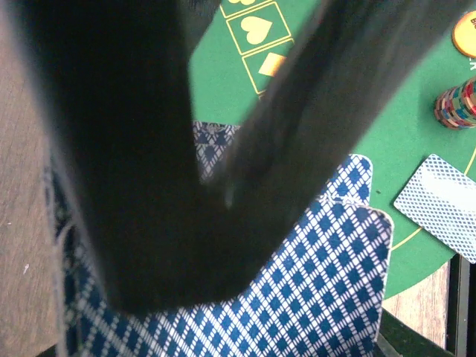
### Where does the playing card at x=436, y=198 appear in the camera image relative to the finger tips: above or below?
above

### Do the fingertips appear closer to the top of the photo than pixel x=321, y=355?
yes

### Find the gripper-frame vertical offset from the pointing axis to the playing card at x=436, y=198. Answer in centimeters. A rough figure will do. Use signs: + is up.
-5

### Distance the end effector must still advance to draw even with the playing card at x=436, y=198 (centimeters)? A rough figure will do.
16

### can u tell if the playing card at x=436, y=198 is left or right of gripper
right

